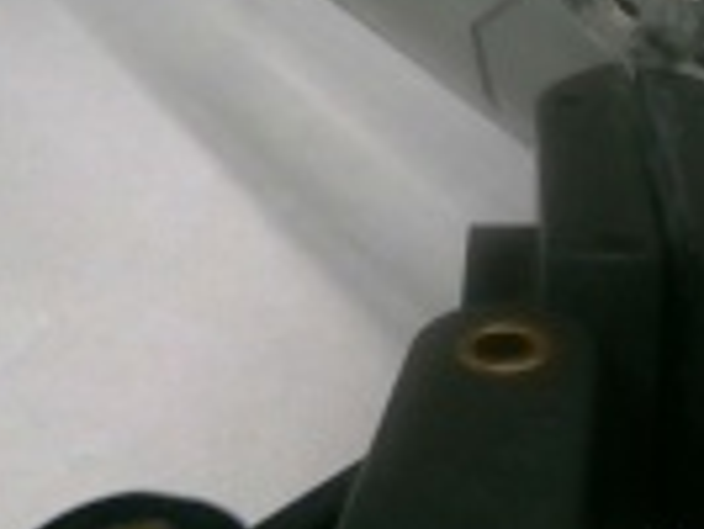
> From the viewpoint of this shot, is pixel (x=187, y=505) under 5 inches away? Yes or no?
yes
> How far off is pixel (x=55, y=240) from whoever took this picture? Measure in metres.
approx. 0.162 metres
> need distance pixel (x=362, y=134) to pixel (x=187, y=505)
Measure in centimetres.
approx. 10.1 centimetres
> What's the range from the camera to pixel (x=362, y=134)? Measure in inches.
approx. 6.3 inches
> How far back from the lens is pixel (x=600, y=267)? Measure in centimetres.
approx. 7.5 centimetres
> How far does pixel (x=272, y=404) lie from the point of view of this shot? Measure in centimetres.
approx. 14.0 centimetres
